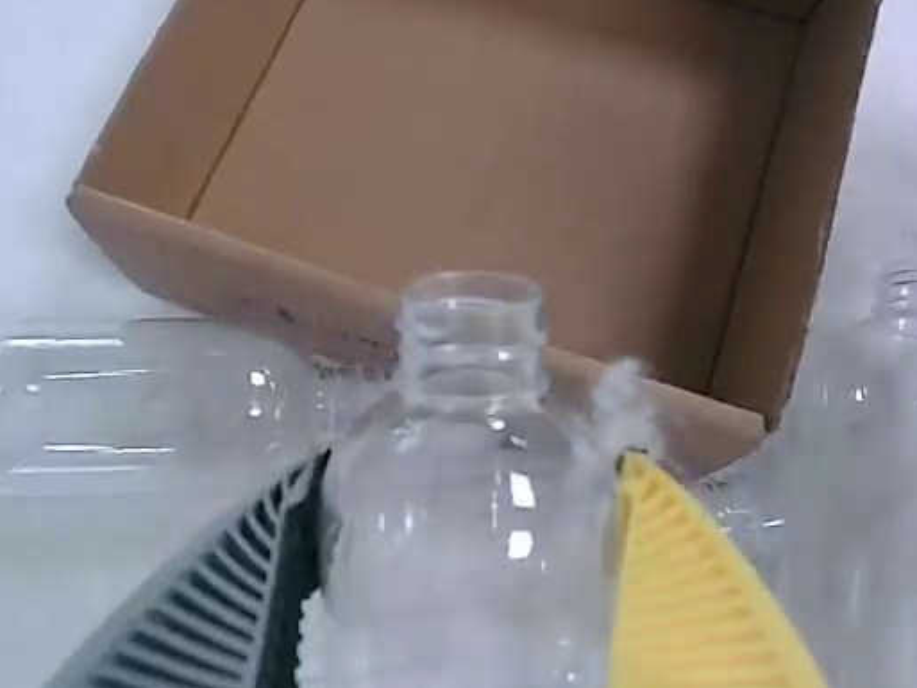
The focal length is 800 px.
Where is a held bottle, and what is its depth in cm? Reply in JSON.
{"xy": [896, 451], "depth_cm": 19.4}
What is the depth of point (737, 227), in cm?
22.2
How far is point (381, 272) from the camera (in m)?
0.222
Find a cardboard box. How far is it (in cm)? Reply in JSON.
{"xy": [556, 147], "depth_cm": 22.9}
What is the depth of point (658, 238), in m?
0.221
